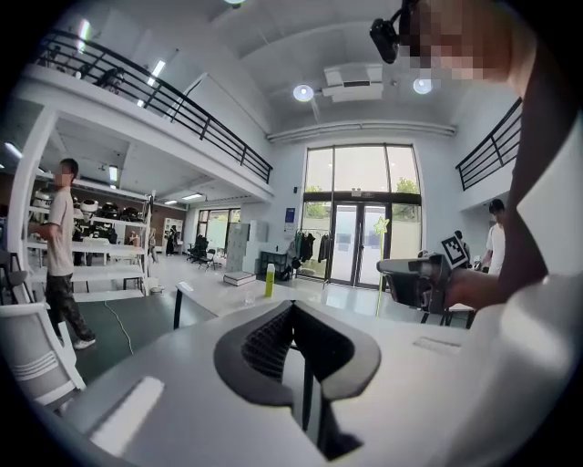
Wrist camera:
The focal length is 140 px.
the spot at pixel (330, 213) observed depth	398.4 cm
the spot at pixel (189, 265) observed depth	447.5 cm
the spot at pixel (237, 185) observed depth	312.9 cm
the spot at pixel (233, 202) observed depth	513.9 cm
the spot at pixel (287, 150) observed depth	451.3 cm
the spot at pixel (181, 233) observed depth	587.5 cm
